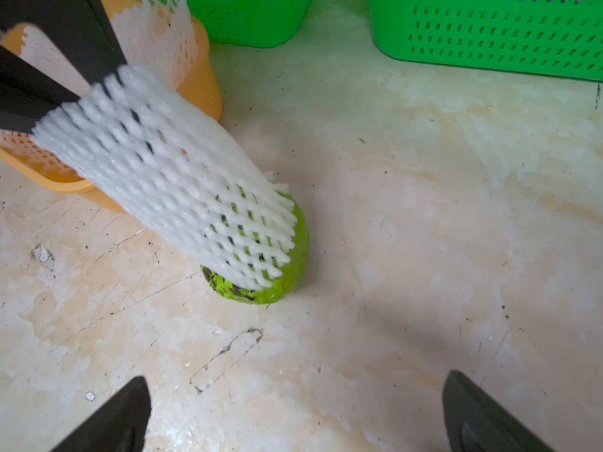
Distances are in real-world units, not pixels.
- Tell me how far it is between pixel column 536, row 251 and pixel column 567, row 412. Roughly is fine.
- Around 9 cm.
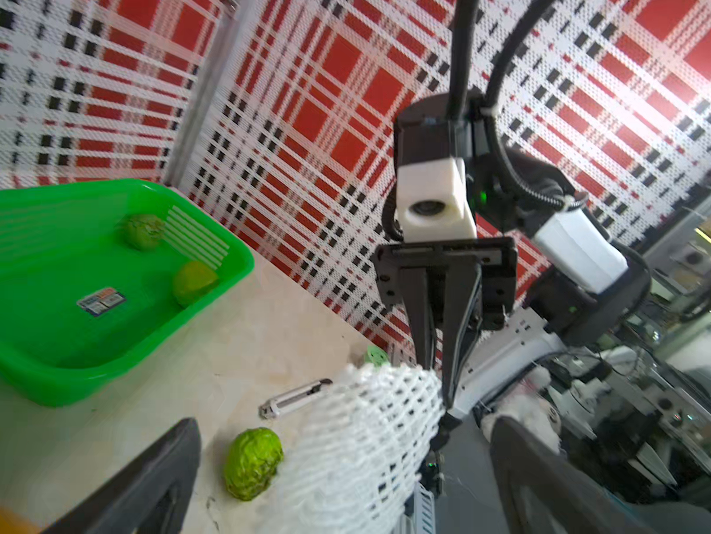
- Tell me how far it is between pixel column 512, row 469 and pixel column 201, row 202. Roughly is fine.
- Around 91 cm.
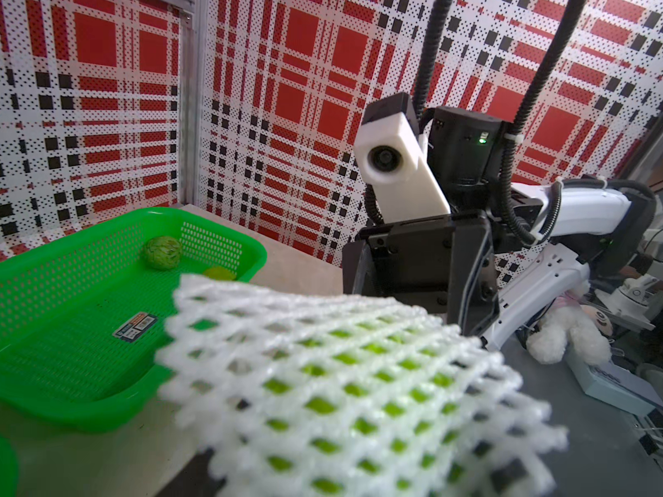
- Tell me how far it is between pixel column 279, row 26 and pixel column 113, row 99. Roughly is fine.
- Around 37 cm.
